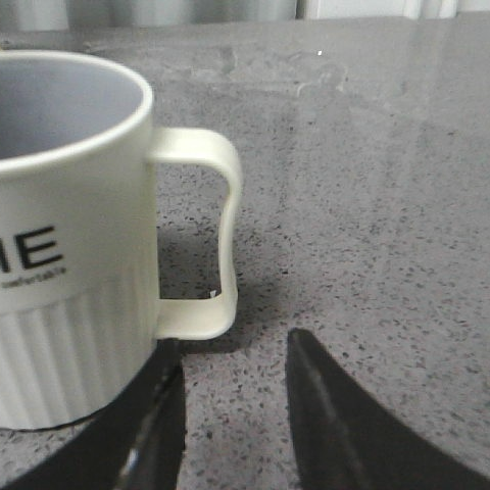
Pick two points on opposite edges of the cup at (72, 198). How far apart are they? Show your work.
Real size ≈ 11.8 cm
Endpoints: (72, 54), (72, 420)
Apparent size = 420 - 54 = 366 px
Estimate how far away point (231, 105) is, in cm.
37.9
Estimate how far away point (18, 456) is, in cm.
15.4
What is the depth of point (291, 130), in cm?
34.8
